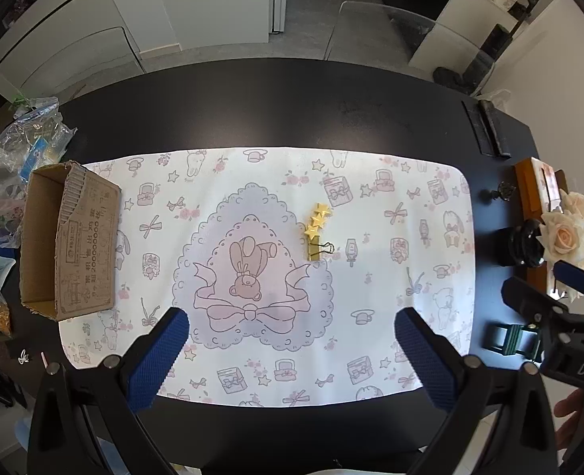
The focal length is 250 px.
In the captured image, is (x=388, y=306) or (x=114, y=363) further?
(x=388, y=306)

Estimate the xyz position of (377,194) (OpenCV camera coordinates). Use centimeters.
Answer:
(13.1, -6.6, 35.8)

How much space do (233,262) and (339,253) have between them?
0.149 m

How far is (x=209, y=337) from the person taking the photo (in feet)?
1.042

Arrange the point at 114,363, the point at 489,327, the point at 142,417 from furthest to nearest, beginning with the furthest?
1. the point at 489,327
2. the point at 142,417
3. the point at 114,363

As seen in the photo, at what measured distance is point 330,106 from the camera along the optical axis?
371mm

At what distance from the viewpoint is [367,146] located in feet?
1.204

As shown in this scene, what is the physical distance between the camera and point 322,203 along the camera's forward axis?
0.350 meters

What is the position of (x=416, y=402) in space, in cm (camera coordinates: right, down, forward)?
(22.5, 29.6, 32.5)

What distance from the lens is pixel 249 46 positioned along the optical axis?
47.22 inches

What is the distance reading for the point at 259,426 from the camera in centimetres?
30.5

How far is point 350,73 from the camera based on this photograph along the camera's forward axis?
384 millimetres

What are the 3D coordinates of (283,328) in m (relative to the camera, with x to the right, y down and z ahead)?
(-0.012, 0.127, 0.327)

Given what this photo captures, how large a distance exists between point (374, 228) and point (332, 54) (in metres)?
1.457

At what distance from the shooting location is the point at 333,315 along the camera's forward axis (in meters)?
0.333

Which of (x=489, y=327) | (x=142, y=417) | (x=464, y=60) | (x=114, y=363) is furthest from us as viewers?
(x=464, y=60)

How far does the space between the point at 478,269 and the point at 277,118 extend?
44.7cm

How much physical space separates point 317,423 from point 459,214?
1.421ft

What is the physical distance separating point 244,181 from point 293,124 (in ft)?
0.408

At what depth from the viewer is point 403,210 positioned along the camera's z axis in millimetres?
358

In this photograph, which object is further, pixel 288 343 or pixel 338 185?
pixel 338 185

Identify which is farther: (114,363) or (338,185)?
(338,185)

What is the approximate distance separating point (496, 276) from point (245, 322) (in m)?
0.481
